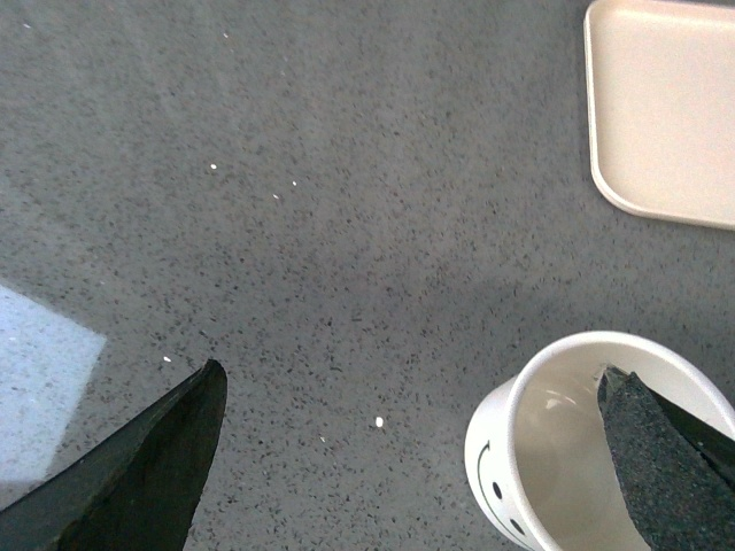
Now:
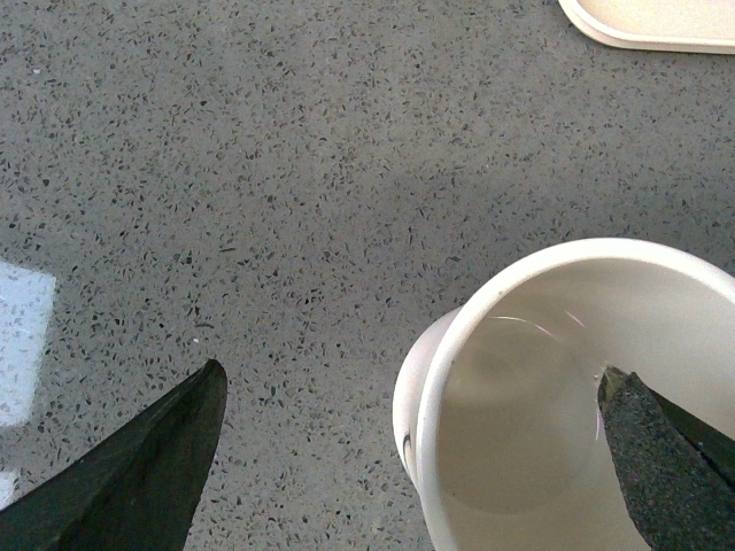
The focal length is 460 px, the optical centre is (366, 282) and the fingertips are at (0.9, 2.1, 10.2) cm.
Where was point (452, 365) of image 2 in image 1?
[517, 409]
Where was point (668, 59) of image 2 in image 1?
[672, 225]
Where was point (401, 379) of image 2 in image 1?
[472, 424]
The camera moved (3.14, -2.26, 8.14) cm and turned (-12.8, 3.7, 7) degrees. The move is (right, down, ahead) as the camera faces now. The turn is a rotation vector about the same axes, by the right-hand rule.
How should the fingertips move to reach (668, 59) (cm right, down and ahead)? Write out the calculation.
Match in image 1: (672, 225)
Lens distortion: small
With the camera's turn undone = (672, 225) rotated by (12.8, -3.7, -7) degrees = (633, 84)
Parallax in x = 633 - 668 = -35 px
Pixels from centre = 633 - 366 = 267 px
Depth = (focal length * move right - pixels from centre * move ahead) / parallax = (460 * 3.14 - 267 * 8.14) / (-35) = (1444.4 - 2173.38) / (-35) = -728.98 / (-35) = 20.8 cm
Right of the camera ≈ 13.8 cm
Down from the camera ≈ -10.3 cm
From the fingertips = (right, down, depth) - fingertips = (13.8, -10.3, 20.8) - (0.9, 2.1, 10.2) = (12.9, -12.4, 10.6) cm
Is that point where the fingertips would close? no
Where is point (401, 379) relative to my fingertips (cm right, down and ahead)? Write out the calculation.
Match in image 1: (472, 424)
Lens distortion: small
With the camera's turn undone = (472, 424) rotated by (12.8, -3.7, -7) degrees = (447, 305)
Parallax in y = 305 - 379 = -74 px
Pixels from centre = 305 - 282 = 23 px
Depth = (focal length * move down - pixels from centre * move ahead) / parallax = (460 * (-2.26) - 23 * 8.14) / (-74) = (-1039.6 - 187.22) / (-74) = -1226.82 / (-74) = 16.6 cm
Right of the camera = (x - centre x) * depth / focal length = (401 - 366) * 16.6 / 460 = 1.3 cm
Down from the camera = (y - centre y) * depth / focal length = (379 - 282) * 16.6 / 460 = 3.5 cm
From the fingertips = (right, down, depth) - fingertips = (1.3, 3.5, 16.6) - (0.9, 2.1, 10.2) = (0.4, 1.4, 6.4) cm
Is that point where the fingertips would close? no
